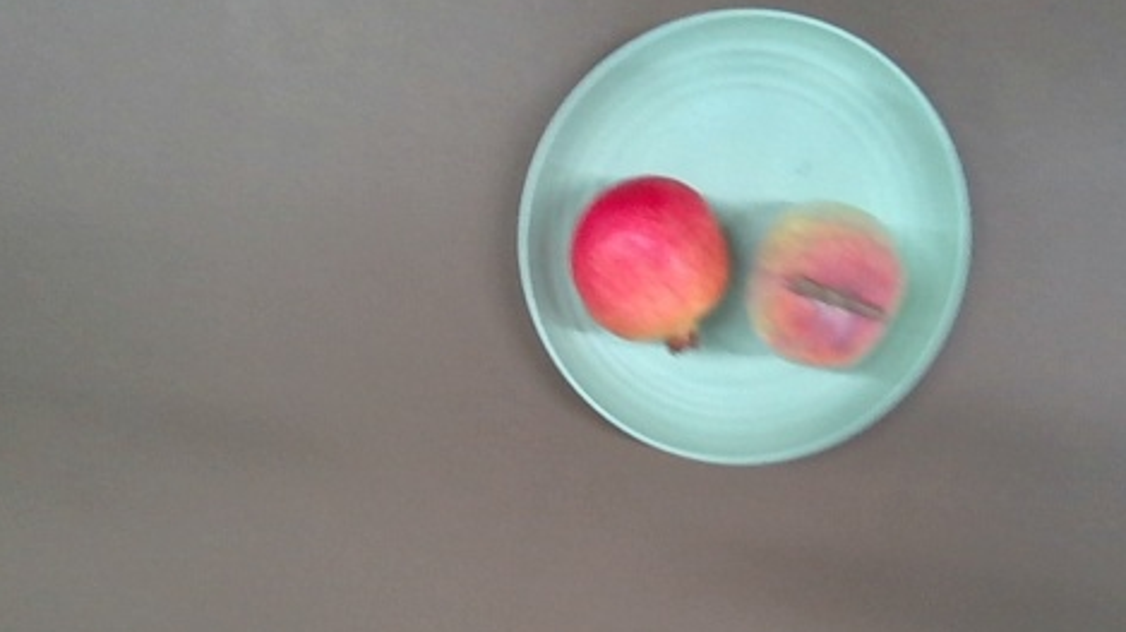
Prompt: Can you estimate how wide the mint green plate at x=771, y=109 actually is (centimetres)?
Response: 22.8 cm.

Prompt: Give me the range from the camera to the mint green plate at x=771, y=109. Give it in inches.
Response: 18.6 in.

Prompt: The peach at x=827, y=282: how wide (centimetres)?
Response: 7.1 cm.

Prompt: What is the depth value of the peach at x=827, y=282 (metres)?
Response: 0.433 m.

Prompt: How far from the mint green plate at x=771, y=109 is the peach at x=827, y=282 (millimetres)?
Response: 104 mm.

